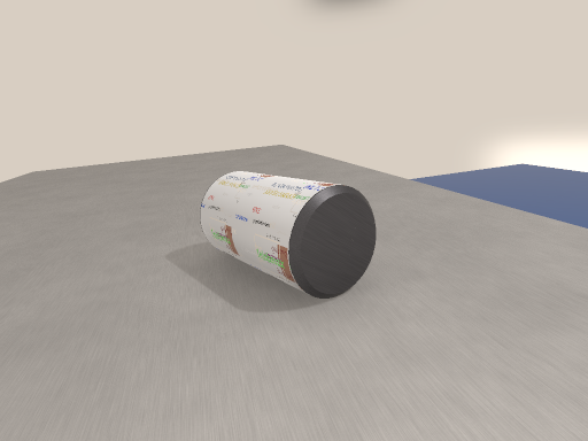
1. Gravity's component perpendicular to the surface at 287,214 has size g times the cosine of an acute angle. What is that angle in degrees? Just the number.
50
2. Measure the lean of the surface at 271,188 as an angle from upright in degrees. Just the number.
66
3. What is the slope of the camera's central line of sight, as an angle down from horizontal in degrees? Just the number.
16
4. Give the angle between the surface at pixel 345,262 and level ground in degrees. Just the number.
90
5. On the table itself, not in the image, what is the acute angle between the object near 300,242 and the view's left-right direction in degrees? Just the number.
53
